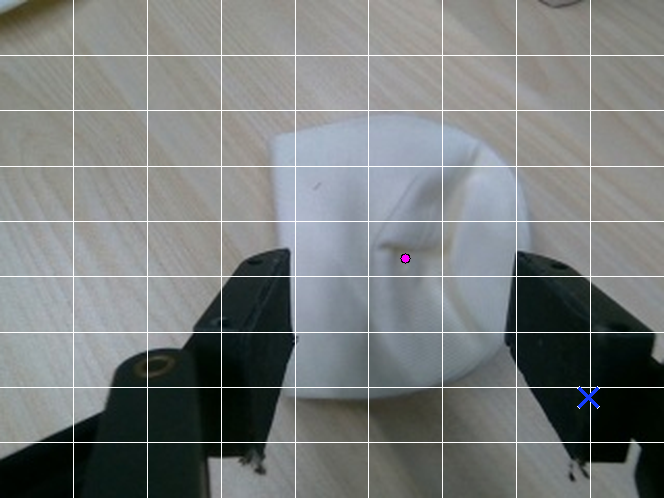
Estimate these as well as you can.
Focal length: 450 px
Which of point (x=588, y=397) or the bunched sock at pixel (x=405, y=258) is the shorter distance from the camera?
point (x=588, y=397)
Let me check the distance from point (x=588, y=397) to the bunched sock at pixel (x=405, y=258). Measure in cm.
6.4
